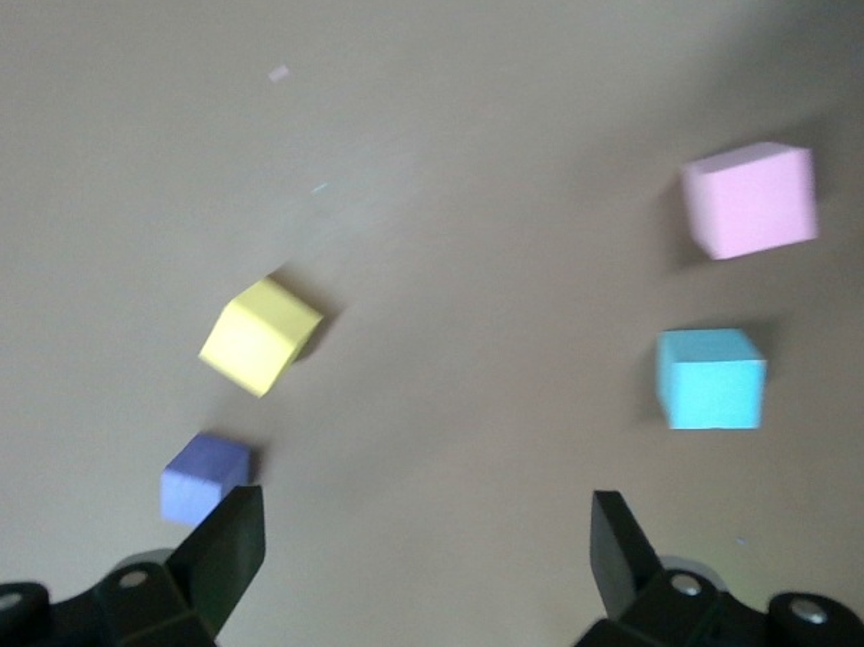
To avoid the yellow block at pixel column 266, row 324, the gripper should sidestep right.
to get centred horizontally in the frame, the pink cube at pixel column 751, row 202 needs to go left.
The sideways direction that takes the gripper away from the light blue cube at pixel column 709, row 367 is left.
The yellow block at pixel column 266, row 324 is the target; the vertical direction the pink cube at pixel column 751, row 202 needs to travel in the image is down.
the on-screen vertical direction for getting the light blue cube at pixel column 709, row 367 to the pink cube at pixel column 751, row 202 is up
